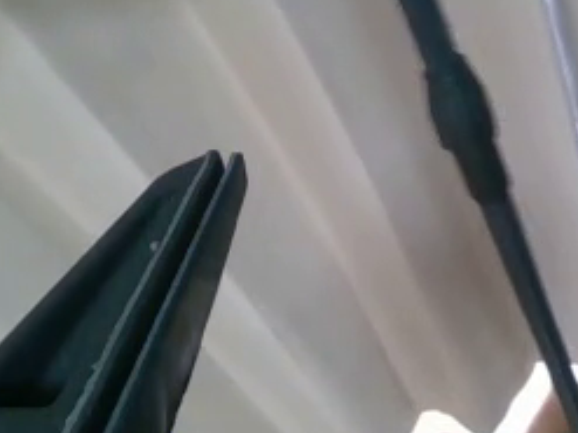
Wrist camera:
Q: So how far away from us is point x=162, y=129 in this picture?
[1] 36.9 cm
[2] 65.5 cm
A: [2] 65.5 cm
Q: When you look at this photo, can you tell me which of the two, point x=200, y=207 or point x=167, y=40, is positioned farther away from the camera that took it?
[1] point x=167, y=40
[2] point x=200, y=207
A: [1] point x=167, y=40
Q: Point x=195, y=256 — depth?
[1] 17.8 cm
[2] 25.4 cm
[3] 36.2 cm
A: [1] 17.8 cm
Q: What's the camera's distance to point x=22, y=40?
[1] 32.2 cm
[2] 17.6 cm
[3] 58.9 cm
A: [3] 58.9 cm
Q: What depth would a depth sensor at the camera report for point x=113, y=176?
[1] 35.8 cm
[2] 68.2 cm
[3] 18.8 cm
A: [2] 68.2 cm
Q: Estimate depth: point x=122, y=160.
[1] 67.2 cm
[2] 45.0 cm
A: [1] 67.2 cm
Q: In three-dimensional space, how far apart are point x=122, y=160 and point x=200, y=207?
[1] 77.4 cm
[2] 49.6 cm
A: [2] 49.6 cm
Q: dist point x=22, y=40 to point x=167, y=40?
[1] 20.2 cm
[2] 9.7 cm
[3] 4.7 cm
A: [2] 9.7 cm
